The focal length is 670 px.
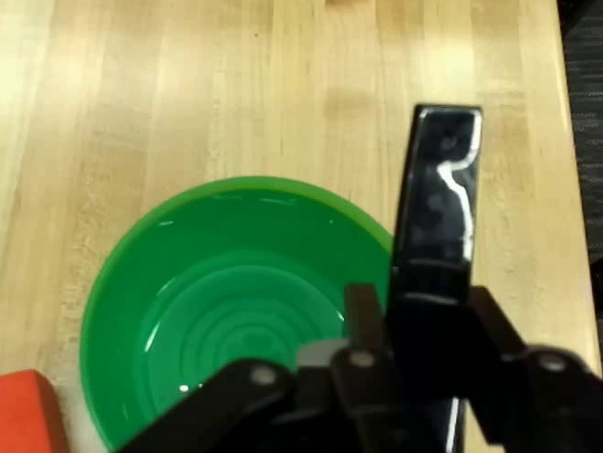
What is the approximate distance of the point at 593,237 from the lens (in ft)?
5.053

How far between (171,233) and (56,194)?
77 millimetres

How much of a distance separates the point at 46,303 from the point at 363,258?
0.430 ft

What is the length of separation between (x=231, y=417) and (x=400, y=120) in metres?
0.249

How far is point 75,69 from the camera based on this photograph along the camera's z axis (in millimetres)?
317

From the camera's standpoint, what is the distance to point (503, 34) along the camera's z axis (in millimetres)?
362

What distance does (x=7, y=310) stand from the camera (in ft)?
0.885

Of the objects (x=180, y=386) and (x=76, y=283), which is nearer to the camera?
(x=180, y=386)

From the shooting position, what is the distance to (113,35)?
327mm

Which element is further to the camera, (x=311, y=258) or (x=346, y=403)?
(x=311, y=258)

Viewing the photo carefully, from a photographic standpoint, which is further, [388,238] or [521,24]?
[521,24]

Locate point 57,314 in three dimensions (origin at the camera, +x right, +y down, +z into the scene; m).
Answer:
(-0.099, 0.036, 0.272)

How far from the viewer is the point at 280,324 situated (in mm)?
270

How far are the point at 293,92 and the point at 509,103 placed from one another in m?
0.111

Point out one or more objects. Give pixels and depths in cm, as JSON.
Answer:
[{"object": "empty green bowl", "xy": [236, 285], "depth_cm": 27.3}]

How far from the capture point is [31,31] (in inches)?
12.65

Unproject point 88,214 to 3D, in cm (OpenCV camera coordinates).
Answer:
(-9.2, -0.5, 29.0)

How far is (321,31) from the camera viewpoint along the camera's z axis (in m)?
0.345
